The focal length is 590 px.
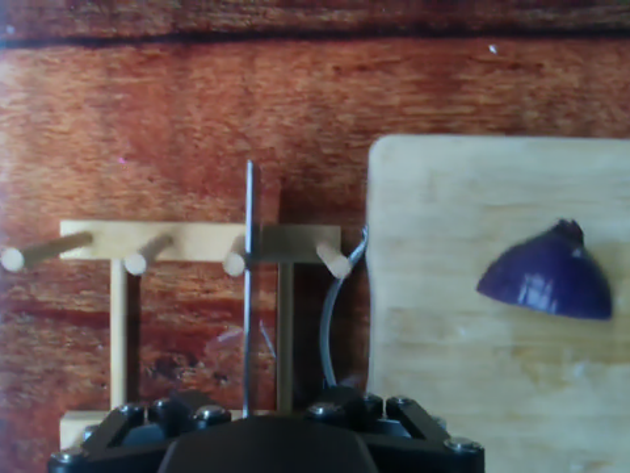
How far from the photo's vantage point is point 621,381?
1.165 feet

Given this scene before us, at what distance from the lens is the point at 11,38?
0.33 meters

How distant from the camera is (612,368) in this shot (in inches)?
13.93

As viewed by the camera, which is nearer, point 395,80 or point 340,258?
point 340,258

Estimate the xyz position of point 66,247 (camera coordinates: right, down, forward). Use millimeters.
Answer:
(-123, 6, 287)

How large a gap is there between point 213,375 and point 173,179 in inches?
4.61

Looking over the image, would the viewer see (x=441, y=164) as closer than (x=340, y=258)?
No

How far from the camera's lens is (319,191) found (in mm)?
348

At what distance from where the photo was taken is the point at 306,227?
34.1cm

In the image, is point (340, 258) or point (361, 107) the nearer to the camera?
point (340, 258)

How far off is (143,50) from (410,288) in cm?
20.3

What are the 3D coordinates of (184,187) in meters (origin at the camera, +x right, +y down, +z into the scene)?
(-0.076, -0.029, 0.340)

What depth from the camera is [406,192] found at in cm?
33.6

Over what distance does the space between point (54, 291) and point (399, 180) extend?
0.21 meters

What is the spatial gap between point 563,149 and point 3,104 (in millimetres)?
317

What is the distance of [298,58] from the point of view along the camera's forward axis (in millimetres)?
342

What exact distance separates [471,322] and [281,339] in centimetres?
10.9

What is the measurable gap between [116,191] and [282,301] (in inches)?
4.56

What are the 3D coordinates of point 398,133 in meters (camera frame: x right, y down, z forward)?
(0.049, -0.060, 0.350)

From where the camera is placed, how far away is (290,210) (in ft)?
1.14

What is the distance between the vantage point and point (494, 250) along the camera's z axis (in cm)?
34.2
